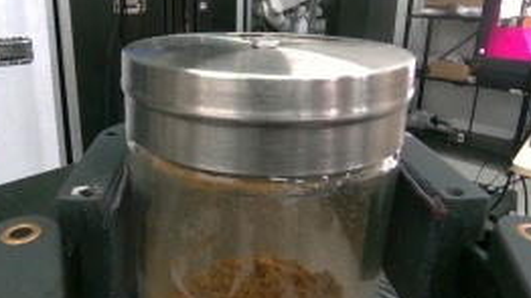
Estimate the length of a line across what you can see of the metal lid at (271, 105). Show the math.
Physical span ≈ 4.5 cm
Opposite edges: (126, 105), (404, 105)
Span in pixels = 404 − 126 = 278 px
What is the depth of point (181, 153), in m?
0.067
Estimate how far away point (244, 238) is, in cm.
6.7
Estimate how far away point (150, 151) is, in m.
0.072
